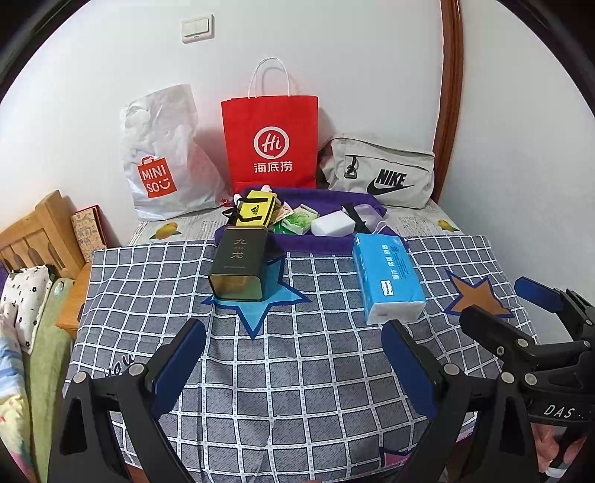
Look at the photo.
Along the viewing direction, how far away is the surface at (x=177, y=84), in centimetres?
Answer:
~43.8 centimetres.
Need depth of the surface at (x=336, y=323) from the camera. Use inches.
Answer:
~12.8 inches.
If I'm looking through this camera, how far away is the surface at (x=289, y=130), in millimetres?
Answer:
~484 millimetres.
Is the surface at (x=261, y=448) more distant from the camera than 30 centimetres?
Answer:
No.
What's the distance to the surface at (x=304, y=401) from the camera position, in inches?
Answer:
~9.5 inches.
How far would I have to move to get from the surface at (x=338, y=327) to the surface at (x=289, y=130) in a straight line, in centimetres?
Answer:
~44.5 centimetres.
